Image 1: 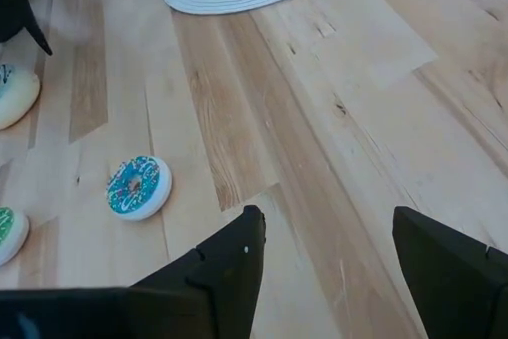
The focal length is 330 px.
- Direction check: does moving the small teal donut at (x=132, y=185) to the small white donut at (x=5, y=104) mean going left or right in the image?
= left
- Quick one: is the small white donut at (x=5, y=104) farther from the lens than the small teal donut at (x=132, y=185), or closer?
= farther
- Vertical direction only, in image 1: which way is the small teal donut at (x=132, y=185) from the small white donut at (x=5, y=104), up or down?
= down
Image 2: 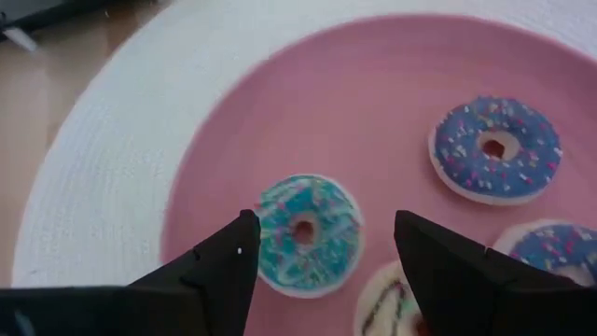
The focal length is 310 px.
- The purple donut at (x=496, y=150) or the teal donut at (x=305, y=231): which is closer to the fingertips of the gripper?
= teal donut
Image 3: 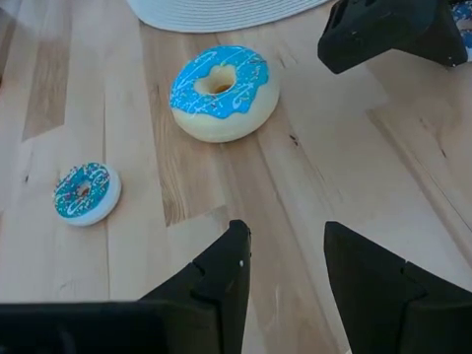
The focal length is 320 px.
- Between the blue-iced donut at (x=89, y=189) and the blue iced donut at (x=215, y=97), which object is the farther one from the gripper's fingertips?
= blue-iced donut
